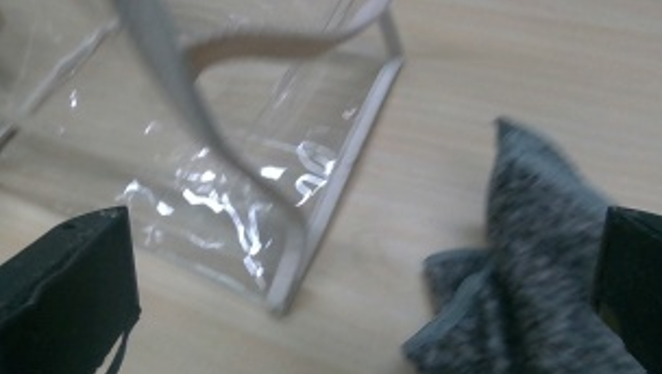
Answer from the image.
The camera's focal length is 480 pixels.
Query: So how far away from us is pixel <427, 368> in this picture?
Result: 7.9 inches.
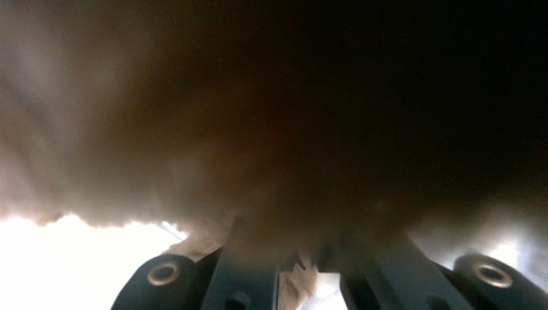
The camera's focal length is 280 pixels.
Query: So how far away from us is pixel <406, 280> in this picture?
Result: 2.1 inches.
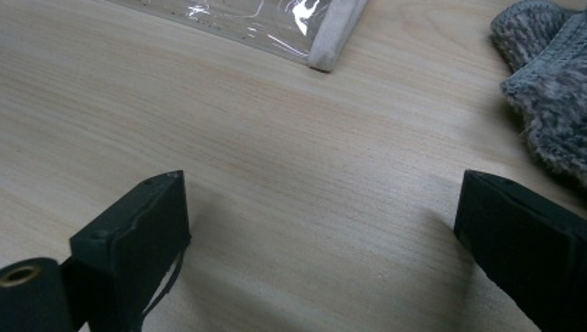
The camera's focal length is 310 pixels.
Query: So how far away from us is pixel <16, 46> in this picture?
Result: 5.7 inches.
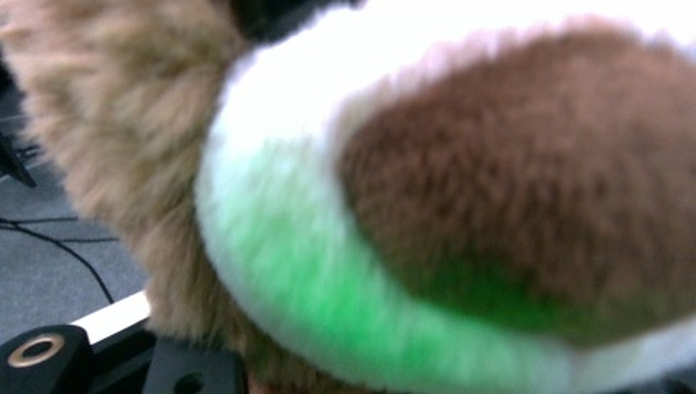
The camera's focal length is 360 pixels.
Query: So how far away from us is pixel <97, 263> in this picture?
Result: 48.7 inches.
